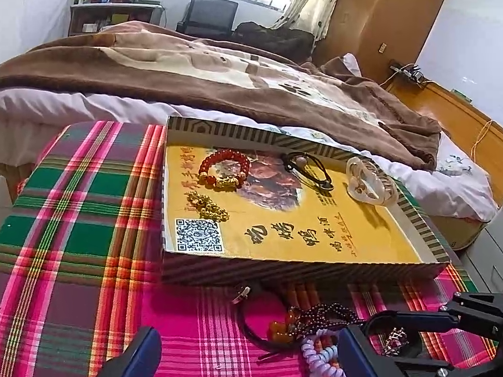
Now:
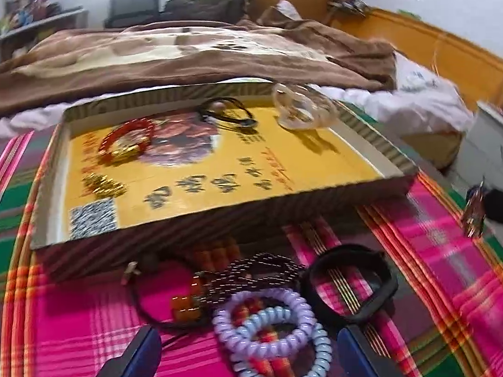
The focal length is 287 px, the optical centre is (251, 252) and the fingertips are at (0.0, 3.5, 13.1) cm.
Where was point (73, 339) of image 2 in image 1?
[180, 337]
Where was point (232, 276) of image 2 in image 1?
[317, 316]
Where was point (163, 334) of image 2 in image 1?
[258, 349]
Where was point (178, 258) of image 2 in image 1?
[274, 292]
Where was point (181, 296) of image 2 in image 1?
[279, 322]
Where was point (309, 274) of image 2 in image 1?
[367, 327]
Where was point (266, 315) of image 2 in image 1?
[337, 349]
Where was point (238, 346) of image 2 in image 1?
[321, 368]
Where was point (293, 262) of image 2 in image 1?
[355, 315]
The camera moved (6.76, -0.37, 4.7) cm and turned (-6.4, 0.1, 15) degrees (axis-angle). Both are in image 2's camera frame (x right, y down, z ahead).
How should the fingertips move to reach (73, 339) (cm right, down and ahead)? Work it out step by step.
Match in image 1: (180, 337)
Lens distortion: too large to triangulate
Estimated depth ≈ 13.4 cm
Right of the camera ≈ -10.1 cm
Down from the camera ≈ 4.9 cm
Offset = (right, down, depth) - fingertips = (-10.1, 4.9, 13.4) - (0.0, 3.5, 13.1) = (-10.1, 1.4, 0.3) cm
Is that point where the fingertips would close? no
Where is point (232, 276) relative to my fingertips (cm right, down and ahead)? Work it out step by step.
Match in image 1: (317, 316)
Lens distortion: small
With the camera's turn undone = (317, 316) rotated by (6.4, -0.1, -15) degrees = (325, 265)
Shift in x = 325 - 232 = 93 px
Pixels from centre = 325 - 251 = 74 px
Depth = (focal length * move right - pixels from centre * move ahead) / shift = (287 * 6.76 - 74 * 4.7) / 93 = (1940.12 - 347.8) / 93 = 1592.32 / 93 = 17.1 cm
Right of the camera = (x - centre x) * depth / focal length = (232 - 251) * 17.1 / 287 = -1.1 cm
Down from the camera = (y - centre y) * depth / focal length = (276 - 252) * 17.1 / 287 = 1.4 cm
Offset = (right, down, depth) - fingertips = (-1.1, 1.4, 17.1) - (0.0, 3.5, 13.1) = (-1.1, -2.1, 4.0) cm
Is that point where the fingertips would close? no
